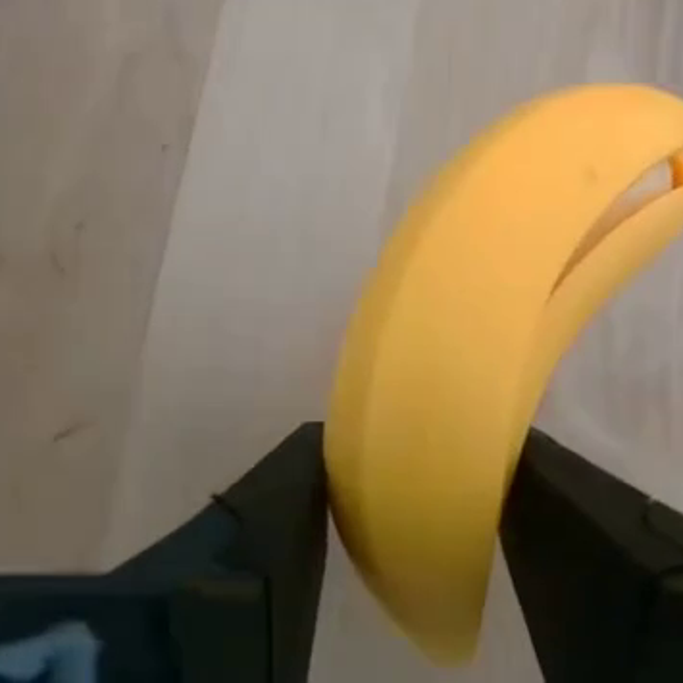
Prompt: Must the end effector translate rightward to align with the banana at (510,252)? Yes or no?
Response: Yes

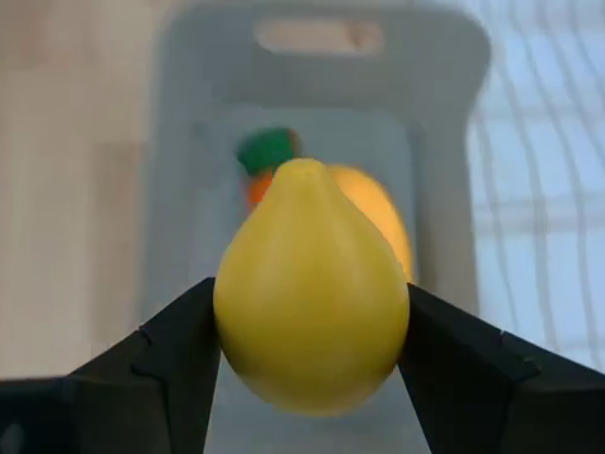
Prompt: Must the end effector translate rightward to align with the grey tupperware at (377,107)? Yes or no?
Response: Yes

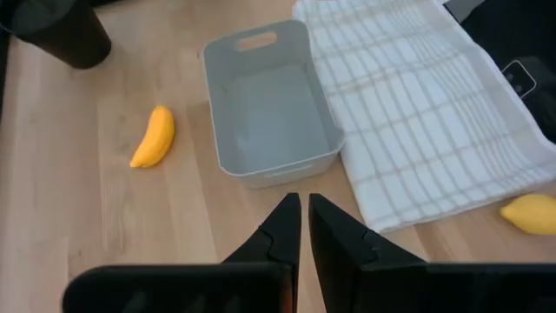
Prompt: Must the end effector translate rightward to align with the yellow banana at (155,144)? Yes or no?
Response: No

